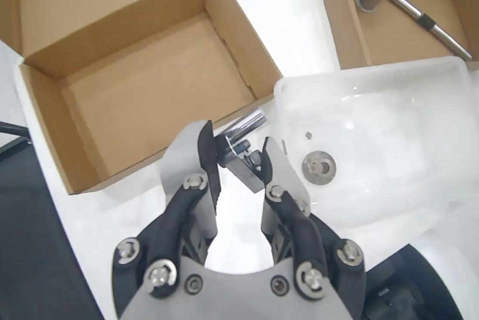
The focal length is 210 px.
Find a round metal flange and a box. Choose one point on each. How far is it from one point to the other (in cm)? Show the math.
Round metal flange: pixel (317, 166), depth ~ 33.3 cm
Box: pixel (133, 42), depth ~ 35.3 cm
Difference in the image plane ~ 37.5 cm
Depth difference = 35.3 - 33.3 = 2.0 cm
Total distance = sqrt(difference in the image plane**2 + depth difference**2) = sqrt(37.5**2 + 2.0**2) = 37.6 cm
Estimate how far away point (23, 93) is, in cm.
34.6
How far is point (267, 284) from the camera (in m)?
0.061
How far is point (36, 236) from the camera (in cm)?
48.4
